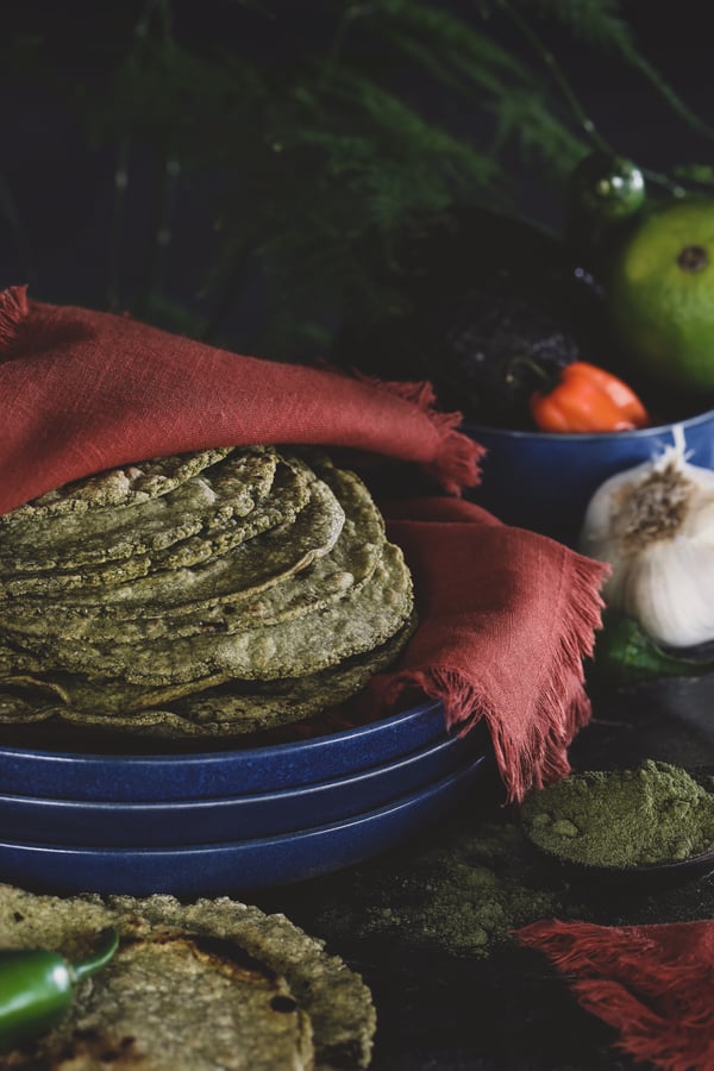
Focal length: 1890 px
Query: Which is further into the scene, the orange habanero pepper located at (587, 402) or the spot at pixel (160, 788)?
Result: the orange habanero pepper located at (587, 402)
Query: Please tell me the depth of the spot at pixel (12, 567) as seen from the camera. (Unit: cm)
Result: 50.8 centimeters
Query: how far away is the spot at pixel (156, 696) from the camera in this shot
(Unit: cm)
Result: 49.7 centimeters
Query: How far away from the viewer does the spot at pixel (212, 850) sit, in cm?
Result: 49.5 centimeters
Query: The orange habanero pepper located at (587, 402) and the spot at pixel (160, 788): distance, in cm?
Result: 24.3 centimeters
